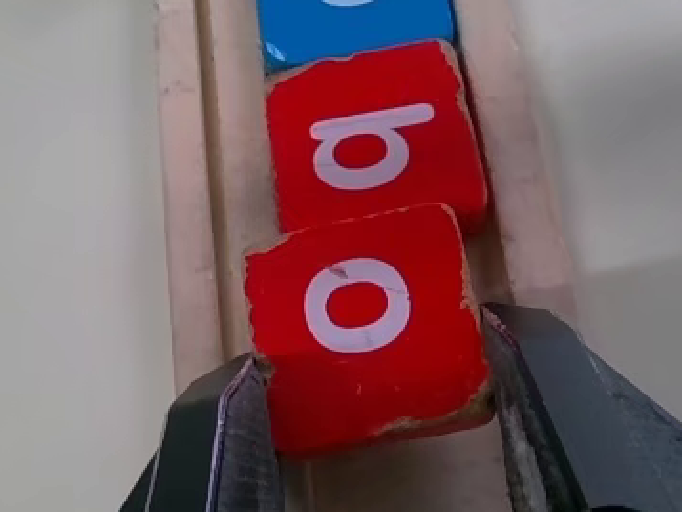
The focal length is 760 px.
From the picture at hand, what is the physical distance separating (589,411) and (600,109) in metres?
0.072

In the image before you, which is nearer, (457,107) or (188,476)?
(188,476)

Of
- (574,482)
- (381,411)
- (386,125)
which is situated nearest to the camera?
(574,482)

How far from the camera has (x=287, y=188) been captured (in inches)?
4.54

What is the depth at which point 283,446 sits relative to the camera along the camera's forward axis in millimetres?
91

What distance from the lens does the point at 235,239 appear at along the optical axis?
4.62 inches

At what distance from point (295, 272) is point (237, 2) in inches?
2.26

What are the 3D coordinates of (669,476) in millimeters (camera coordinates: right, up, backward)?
(28, -19, -64)

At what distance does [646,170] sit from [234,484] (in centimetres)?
8.7

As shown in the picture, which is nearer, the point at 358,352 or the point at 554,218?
the point at 358,352

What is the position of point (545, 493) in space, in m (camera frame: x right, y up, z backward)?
(0.019, -0.022, -0.069)

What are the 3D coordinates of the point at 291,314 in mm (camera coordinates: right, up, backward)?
(-6, -8, -97)

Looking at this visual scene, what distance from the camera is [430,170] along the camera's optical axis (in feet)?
0.377

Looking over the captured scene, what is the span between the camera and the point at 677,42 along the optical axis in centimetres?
13.3

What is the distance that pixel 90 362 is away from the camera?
0.113m

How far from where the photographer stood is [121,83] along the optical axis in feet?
0.432

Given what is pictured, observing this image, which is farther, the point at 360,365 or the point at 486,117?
the point at 486,117

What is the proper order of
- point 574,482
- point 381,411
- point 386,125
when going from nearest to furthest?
1. point 574,482
2. point 381,411
3. point 386,125

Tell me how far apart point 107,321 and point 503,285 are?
6.1cm

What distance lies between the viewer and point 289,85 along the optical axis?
12.1cm

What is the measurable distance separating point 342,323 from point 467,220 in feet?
0.096

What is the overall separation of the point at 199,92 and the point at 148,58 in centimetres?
1.5

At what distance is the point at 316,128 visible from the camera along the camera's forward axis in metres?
0.118
